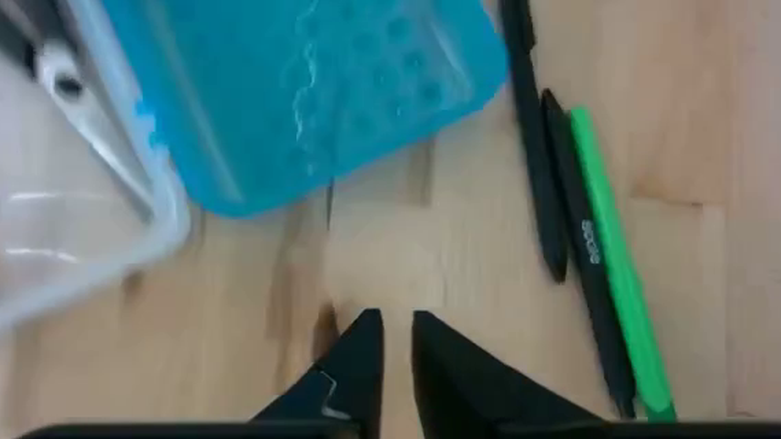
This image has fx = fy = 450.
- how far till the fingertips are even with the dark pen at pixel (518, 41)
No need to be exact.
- around 12 centimetres
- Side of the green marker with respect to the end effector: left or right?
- right
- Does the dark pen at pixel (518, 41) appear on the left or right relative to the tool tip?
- right
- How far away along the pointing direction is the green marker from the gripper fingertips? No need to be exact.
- around 5 centimetres
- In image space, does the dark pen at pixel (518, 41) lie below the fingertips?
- no
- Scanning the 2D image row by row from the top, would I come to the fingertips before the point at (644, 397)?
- yes
